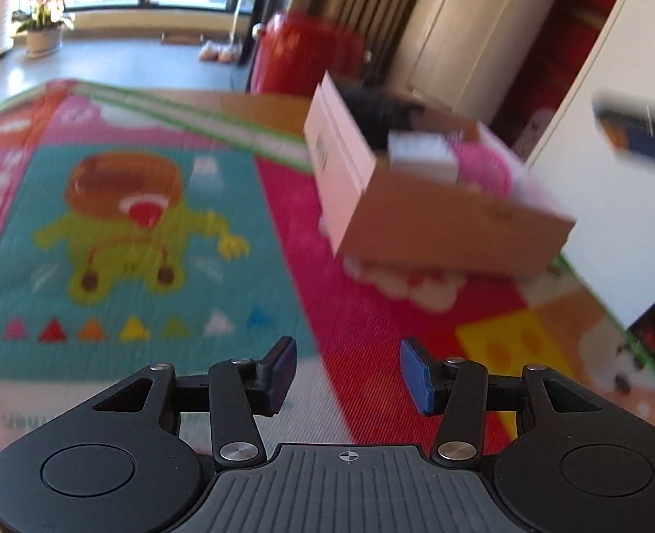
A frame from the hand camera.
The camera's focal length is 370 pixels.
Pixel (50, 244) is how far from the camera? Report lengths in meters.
About 0.177 m.

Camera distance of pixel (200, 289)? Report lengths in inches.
Depth: 7.8 in.

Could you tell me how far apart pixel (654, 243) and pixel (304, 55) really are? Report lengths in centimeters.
85.2 cm

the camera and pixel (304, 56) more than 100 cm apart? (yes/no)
No

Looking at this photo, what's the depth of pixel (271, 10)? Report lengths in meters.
Pixel (271, 10) sits about 1.102 m away.

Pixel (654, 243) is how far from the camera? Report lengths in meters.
0.494 m, roughly.

